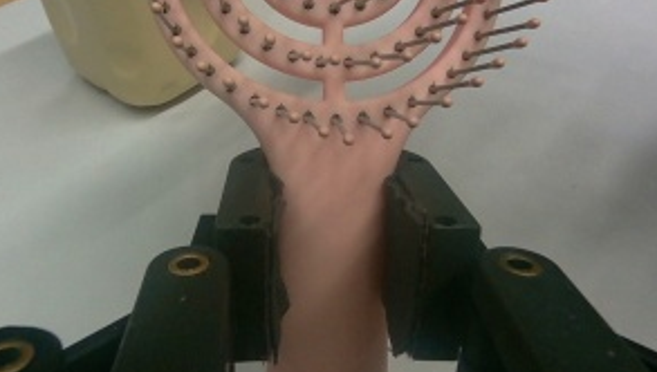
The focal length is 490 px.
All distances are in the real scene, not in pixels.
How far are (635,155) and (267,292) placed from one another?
0.710ft

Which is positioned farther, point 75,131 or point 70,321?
point 75,131

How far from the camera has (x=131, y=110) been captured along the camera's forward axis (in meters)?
0.246

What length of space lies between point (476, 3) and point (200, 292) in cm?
6.8

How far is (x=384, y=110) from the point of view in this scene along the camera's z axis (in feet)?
0.302

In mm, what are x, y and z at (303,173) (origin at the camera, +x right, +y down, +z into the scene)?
(-5, -2, 93)

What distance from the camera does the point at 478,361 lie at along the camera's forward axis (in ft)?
0.245

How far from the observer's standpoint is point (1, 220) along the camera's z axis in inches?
7.70

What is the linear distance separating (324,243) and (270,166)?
0.72 inches

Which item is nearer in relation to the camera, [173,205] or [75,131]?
[173,205]

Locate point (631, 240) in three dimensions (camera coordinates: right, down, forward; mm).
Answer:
(117, 21, 201)

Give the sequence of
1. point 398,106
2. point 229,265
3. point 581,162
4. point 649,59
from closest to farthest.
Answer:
point 229,265 < point 398,106 < point 581,162 < point 649,59

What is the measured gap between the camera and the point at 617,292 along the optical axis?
0.185m

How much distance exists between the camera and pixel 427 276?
0.258 ft

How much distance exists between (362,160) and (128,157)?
0.541ft

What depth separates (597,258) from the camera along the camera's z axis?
0.195m

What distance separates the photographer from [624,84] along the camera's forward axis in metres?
0.270

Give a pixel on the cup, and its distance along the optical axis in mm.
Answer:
(108,19), 201 mm
